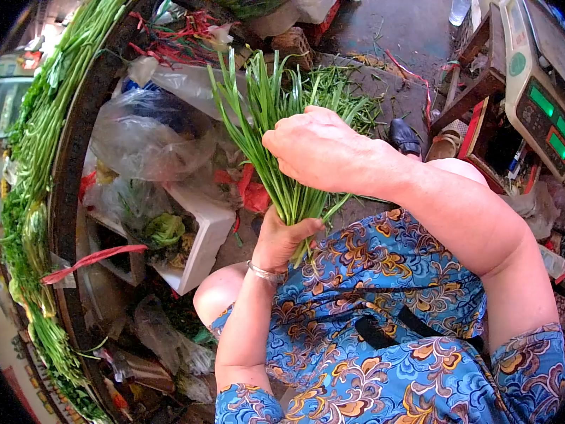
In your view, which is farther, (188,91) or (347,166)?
(188,91)

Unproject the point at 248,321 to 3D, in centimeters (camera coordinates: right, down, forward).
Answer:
(-5.2, 16.2, 29.3)

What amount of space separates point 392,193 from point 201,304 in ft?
1.194

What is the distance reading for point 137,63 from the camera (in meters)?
0.266

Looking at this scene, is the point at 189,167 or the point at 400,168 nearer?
the point at 400,168

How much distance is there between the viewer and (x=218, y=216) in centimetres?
72.3

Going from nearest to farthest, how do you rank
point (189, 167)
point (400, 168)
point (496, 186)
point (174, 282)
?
point (400, 168)
point (496, 186)
point (189, 167)
point (174, 282)

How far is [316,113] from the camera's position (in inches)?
7.85

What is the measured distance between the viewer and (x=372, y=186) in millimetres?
171

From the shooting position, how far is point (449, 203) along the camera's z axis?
0.493 ft

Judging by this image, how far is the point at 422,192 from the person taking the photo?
0.157 metres

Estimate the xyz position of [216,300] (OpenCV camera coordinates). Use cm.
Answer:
(-12.0, 15.8, 35.6)

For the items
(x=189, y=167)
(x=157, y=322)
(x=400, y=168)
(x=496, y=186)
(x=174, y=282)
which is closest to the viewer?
(x=400, y=168)

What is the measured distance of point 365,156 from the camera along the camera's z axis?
0.562 ft

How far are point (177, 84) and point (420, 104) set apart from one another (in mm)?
717

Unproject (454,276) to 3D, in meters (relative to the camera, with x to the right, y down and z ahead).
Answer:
(0.227, 0.087, 0.212)

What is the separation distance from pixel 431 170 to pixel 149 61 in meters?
0.476

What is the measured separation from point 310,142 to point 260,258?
17.3cm

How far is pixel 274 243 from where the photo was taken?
11.34 inches

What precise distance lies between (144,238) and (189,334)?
0.630 meters

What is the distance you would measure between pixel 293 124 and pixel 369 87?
0.597 meters

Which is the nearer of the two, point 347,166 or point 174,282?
point 347,166

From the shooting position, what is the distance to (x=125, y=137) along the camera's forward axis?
20.31 inches
